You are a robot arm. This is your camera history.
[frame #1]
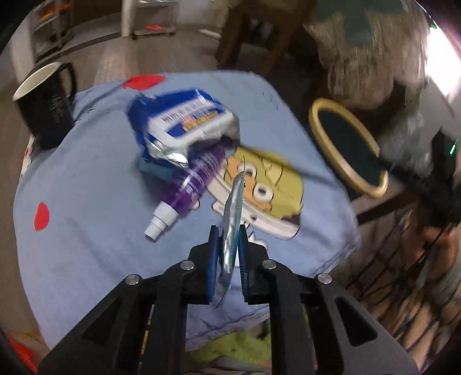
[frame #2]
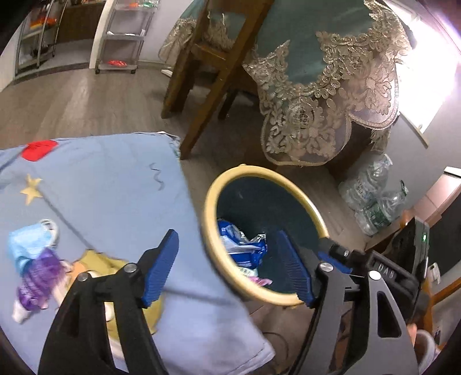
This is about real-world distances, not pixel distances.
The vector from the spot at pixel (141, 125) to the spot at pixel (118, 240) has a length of 67.0 cm.
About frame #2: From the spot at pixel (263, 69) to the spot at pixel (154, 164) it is 33.2 cm.
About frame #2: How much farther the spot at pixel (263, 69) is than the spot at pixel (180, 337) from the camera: 21.2 cm.
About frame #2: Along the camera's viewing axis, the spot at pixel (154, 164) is 27.3 cm out.
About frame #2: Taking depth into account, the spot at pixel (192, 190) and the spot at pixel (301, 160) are 38.1 cm apart.
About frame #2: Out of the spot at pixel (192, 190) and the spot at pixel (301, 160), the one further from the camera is the spot at pixel (192, 190).
